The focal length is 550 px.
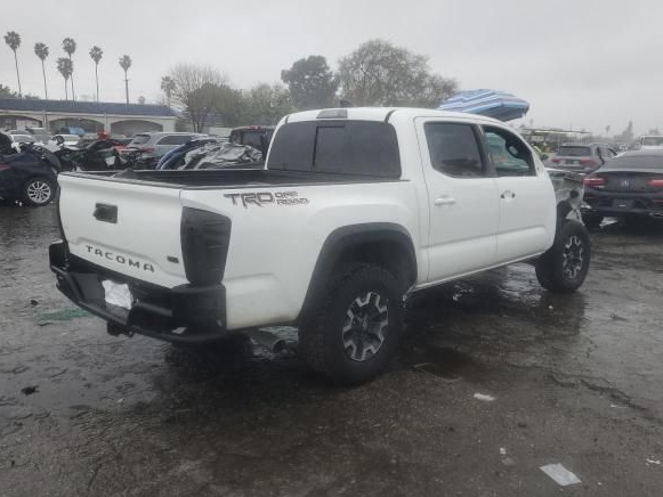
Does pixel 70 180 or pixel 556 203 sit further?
pixel 556 203

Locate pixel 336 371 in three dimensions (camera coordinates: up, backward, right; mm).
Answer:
(-782, -3523, 30)

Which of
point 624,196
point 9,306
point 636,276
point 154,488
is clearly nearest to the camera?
point 154,488

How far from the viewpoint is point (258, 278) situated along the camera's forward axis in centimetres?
306

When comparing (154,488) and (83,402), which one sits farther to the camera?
(83,402)

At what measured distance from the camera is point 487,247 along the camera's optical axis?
15.3 ft

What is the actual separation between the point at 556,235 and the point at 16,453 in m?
5.00

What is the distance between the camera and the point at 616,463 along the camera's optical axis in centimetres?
285

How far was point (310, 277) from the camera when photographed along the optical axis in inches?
128

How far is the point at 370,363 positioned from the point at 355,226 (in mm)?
955

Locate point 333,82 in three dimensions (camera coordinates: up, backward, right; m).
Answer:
(20.18, -67.49, 0.29)

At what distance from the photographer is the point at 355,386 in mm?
3722

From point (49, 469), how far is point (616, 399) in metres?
3.36

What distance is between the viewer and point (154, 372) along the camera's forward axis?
3.95m

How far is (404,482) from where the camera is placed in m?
2.68

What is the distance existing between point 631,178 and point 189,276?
9146 millimetres

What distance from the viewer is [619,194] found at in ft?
31.9

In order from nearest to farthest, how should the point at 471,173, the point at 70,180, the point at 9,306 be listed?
the point at 70,180 → the point at 471,173 → the point at 9,306

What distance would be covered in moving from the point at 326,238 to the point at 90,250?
1564mm

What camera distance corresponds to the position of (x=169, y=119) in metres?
61.4

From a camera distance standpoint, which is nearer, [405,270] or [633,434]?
[633,434]

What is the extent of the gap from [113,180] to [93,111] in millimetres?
65363

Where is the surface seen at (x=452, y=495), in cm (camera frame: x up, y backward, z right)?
(-116, -259, 57)
